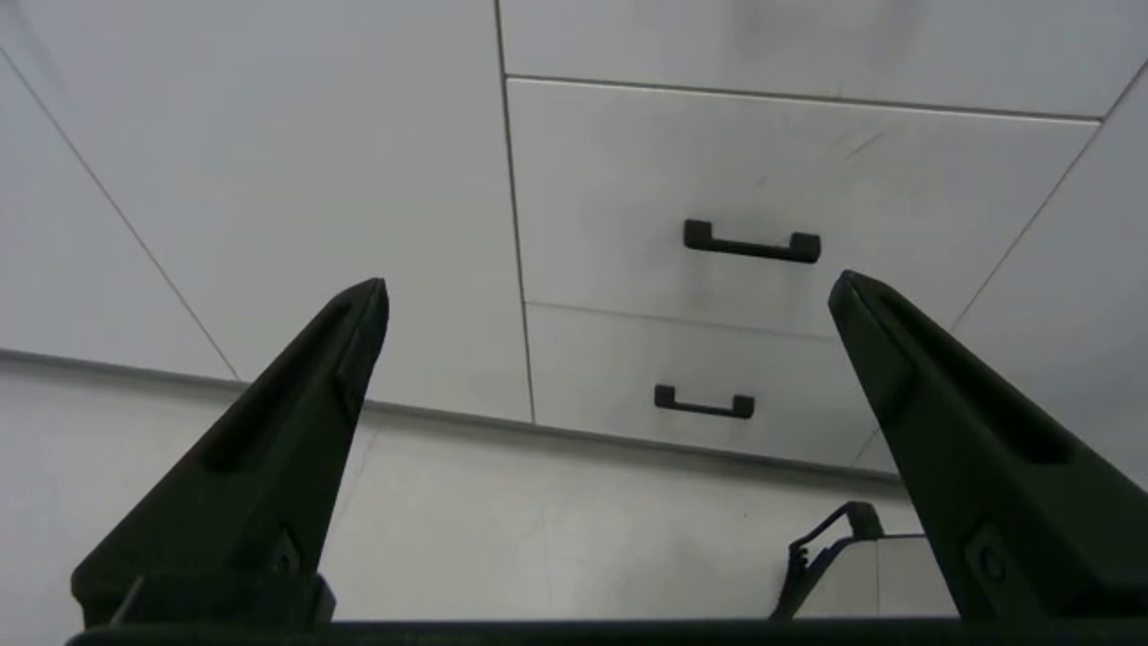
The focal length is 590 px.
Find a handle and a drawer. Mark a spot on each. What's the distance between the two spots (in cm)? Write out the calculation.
Handle: at (802, 252), depth ~ 42.3 cm
Drawer: at (919, 185), depth ~ 38.8 cm
Gap across the image ~ 7.5 cm
Depth gap = 42.3 - 38.8 = 3.5 cm
Straight-line distance = sqrt(gap across the image**2 + depth gap**2) = sqrt(7.5**2 + 3.5**2) = 8.3 cm
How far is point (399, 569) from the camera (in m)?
0.676
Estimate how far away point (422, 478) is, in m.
0.751
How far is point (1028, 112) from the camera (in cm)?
34.4
